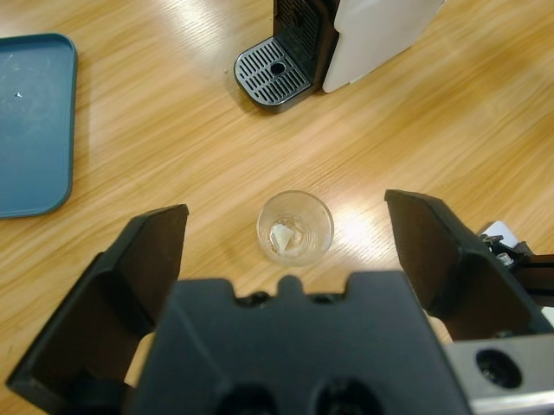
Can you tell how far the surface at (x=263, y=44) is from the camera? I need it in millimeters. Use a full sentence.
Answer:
As far as I can tell, the surface at (x=263, y=44) is 327 mm from the camera.
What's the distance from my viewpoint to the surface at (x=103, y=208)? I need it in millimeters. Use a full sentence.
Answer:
The surface at (x=103, y=208) sits 301 mm from the camera.
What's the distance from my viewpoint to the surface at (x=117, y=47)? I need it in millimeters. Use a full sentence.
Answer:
The range from the camera to the surface at (x=117, y=47) is 335 mm.
